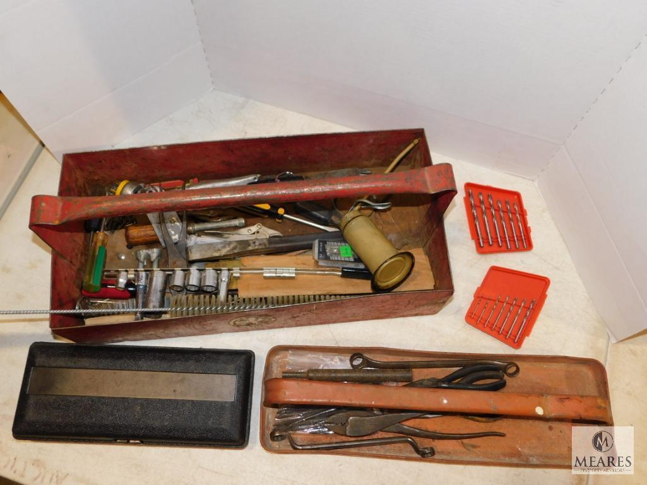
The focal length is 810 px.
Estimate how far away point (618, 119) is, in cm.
88.2
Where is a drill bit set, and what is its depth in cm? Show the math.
Pixel: (508, 304)
Opposite edges: (481, 330), (537, 275)
Apparent size = √((537 - 481)² + (330 - 275)²) = 78 px
Real size ≈ 9.5 cm
Distance from the camera = focal length × real size / apparent size = 810 × 9.5 / 78 = 98.7 cm
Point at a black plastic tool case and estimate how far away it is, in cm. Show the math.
Pixel: (129, 373)
Opposite edges: (21, 392), (250, 397)
Apparent size = √((250 - 21)² + (397 - 392)²) = 229 px
Real size ≈ 25.5 cm
Distance from the camera = focal length × real size / apparent size = 810 × 25.5 / 229 = 90.2 cm
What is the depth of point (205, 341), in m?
0.97
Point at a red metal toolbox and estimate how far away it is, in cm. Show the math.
Pixel: (243, 161)
Opposite edges: (33, 229), (450, 200)
Apparent size = √((450 - 33)² + (229 - 200)²) = 418 px
Real size ≈ 48.9 cm
Distance from the camera = focal length × real size / apparent size = 810 × 48.9 / 418 = 94.8 cm
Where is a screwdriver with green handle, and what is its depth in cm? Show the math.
Pixel: (96, 260)
Opposite edges: (89, 292), (103, 219)
Apparent size = √((103 - 89)² + (292 - 219)²) = 74 px
Real size ≈ 8.7 cm
Distance from the camera = focal length × real size / apparent size = 810 × 8.7 / 74 = 95.2 cm
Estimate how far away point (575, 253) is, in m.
1.01
